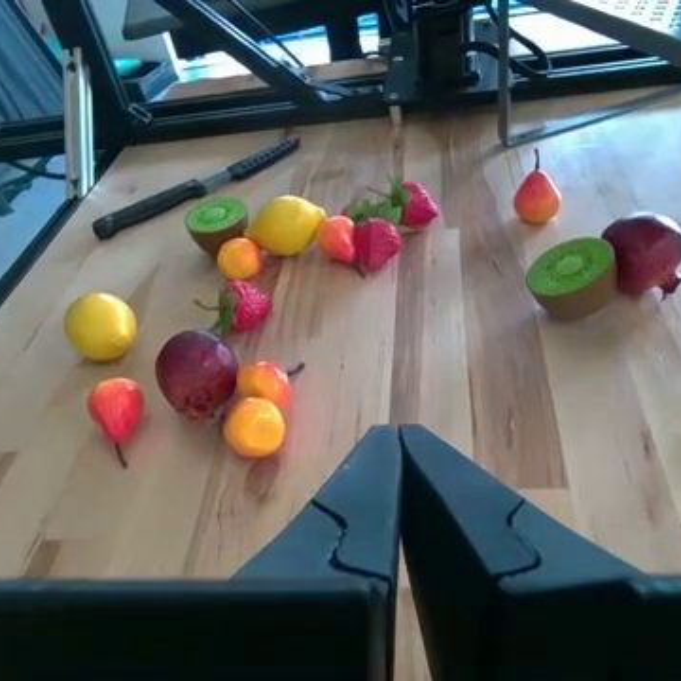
Any idea how wide the orange fruit at (252, 432) is? Answer: 3.1 centimeters
Let's figure out how wide the red strawberry at (379, 239) is. Answer: 3.2 centimeters
Between the orange fruit at (252, 432) and the small strawberry at (244, 303), which is nearer the lens? Answer: the orange fruit
Between the red strawberry at (379, 239) and the orange fruit at (252, 432), what's the distance? Answer: 17.6 centimeters
